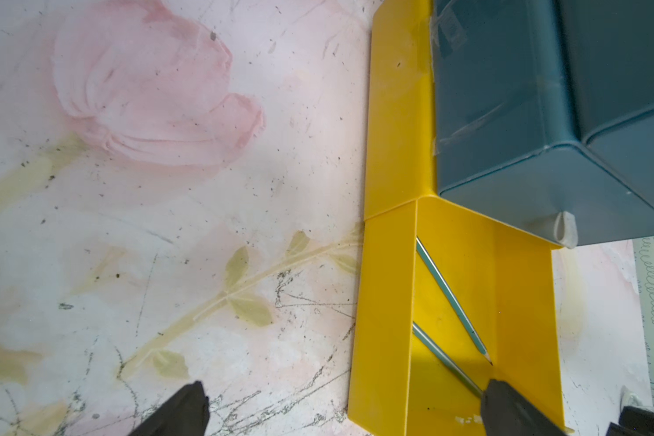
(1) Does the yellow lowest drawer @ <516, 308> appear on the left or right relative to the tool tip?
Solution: right
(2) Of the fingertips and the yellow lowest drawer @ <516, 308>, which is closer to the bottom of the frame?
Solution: the fingertips
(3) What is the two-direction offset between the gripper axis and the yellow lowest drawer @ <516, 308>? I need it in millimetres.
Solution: 174 right / 113 down
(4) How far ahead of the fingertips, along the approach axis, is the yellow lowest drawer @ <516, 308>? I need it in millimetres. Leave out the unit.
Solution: 174
